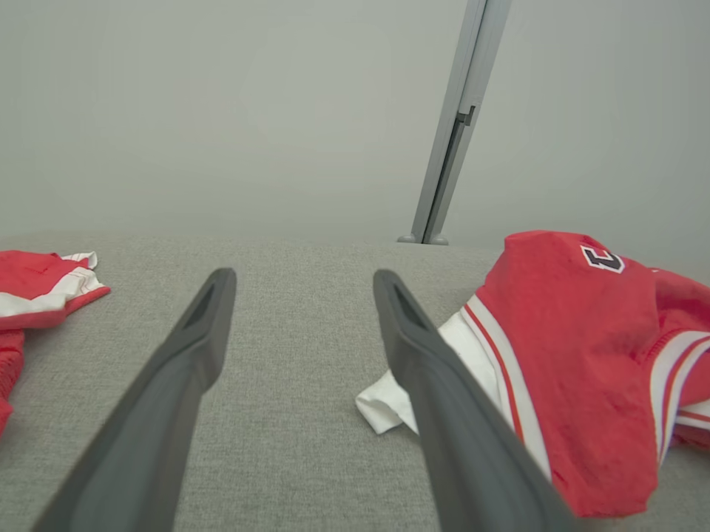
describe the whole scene Two dark gray gripper fingers reach in over a gray, fabric-like surface. A crumpled red and white garment with a letter on it lies on the right, and more red and white fabric is partly visible at the left edge. Behind them is a plain pale wall or panel with a slanted metal post.
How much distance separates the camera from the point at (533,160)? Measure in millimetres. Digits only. 727
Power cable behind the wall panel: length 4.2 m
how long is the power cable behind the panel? The power cable behind the panel is 4.2 m long.
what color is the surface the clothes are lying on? Light gray
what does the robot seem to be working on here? Probably picking up or folding clothes
